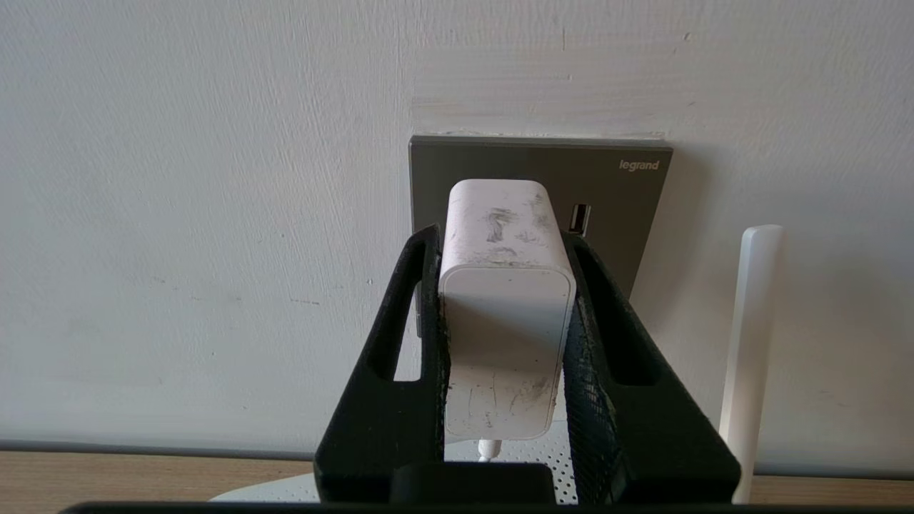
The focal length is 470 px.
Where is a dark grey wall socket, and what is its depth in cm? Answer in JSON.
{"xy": [615, 193], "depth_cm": 16.3}
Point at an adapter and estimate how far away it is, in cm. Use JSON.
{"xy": [503, 313], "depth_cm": 10.1}
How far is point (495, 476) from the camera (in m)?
0.061
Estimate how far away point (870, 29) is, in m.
0.140
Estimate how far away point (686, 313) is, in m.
0.201
